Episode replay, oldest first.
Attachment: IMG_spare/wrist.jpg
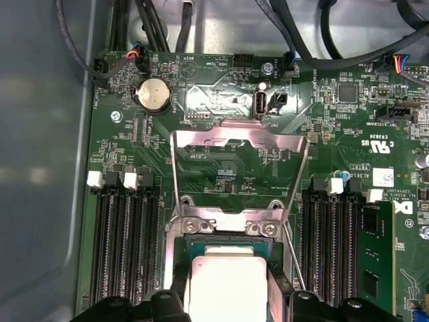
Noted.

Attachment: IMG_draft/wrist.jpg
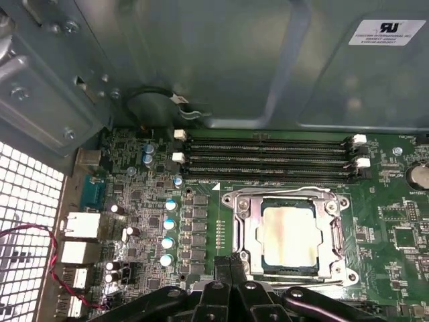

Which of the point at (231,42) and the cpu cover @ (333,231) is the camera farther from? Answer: the cpu cover @ (333,231)
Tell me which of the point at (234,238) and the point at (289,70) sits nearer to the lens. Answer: the point at (289,70)
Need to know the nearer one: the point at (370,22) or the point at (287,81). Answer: the point at (370,22)
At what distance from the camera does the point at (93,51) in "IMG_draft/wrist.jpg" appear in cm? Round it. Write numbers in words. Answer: fifteen centimetres
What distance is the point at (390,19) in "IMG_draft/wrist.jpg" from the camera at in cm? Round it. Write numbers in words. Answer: twelve centimetres
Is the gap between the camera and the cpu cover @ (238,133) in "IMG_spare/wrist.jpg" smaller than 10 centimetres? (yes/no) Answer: no
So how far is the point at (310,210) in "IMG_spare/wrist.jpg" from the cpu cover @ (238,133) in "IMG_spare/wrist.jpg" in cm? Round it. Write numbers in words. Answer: six centimetres
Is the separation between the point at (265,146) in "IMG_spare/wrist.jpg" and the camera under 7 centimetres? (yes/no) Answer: no
